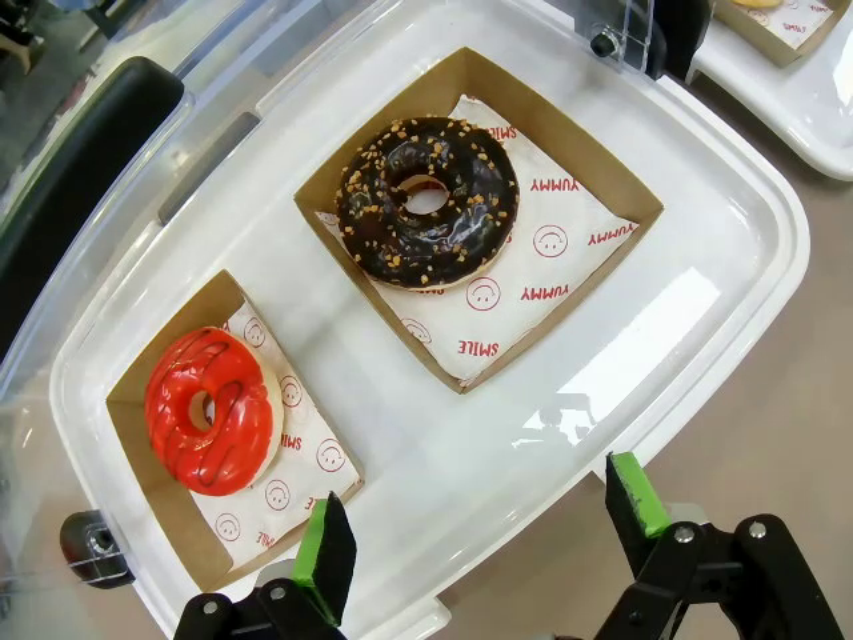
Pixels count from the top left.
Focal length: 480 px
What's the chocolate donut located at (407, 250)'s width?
approx. 8.8cm
